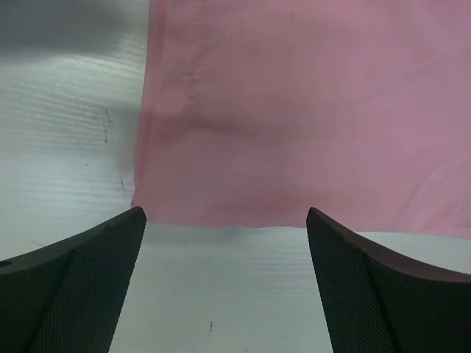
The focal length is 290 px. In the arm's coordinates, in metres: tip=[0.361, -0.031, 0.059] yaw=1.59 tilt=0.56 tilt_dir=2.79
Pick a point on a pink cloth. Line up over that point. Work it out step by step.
Pink cloth: at (285, 107)
Where the gripper would land: (210, 178)
Gap right in the picture: about 0.049 m
Gap up in the picture: about 0.046 m
Picture right, in the arm's axes = (cos(yaw), sin(yaw)) = (cos(1.59), sin(1.59)) = (-0.019, 1.000)
Picture up, in the arm's axes = (-sin(yaw), cos(yaw)) = (-1.000, -0.019)
Move = gap right * picture right + gap up * picture up = 0.049 * (-0.019, 1.000) + 0.046 * (-1.000, -0.019) = (-0.047, 0.048) m
New position = tip + move = (0.361, -0.031) + (-0.047, 0.048) = (0.314, 0.017) m
Distance to move = sqrt((-0.047)^2 + 0.048^2) = 0.067 m
Lined up before the move (within 0.02 m)? 0.067 >= 0.02, so no
